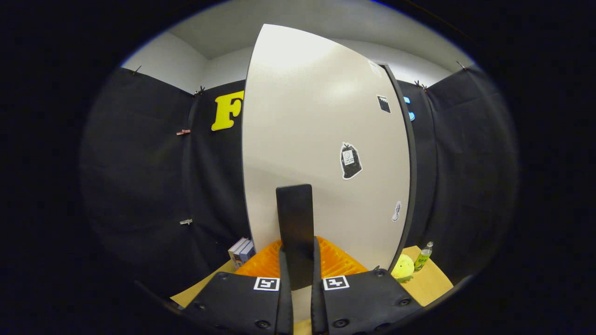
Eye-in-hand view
**the camera and point [223, 80] more than 1700 millimetres apart? Write 1 for yes and 0 for no.**
0

**the camera and point [196, 151] more than 450 millimetres apart? Write 1 for yes and 0 for no.**
1

**the camera and point [232, 126] more than 1000 millimetres apart? Write 1 for yes and 0 for no.**
0

**the camera and point [179, 134] more than 400 millimetres apart? Write 1 for yes and 0 for no.**
1

**the camera and point [224, 255] more than 1500 millimetres apart? Write 1 for yes and 0 for no.**
0

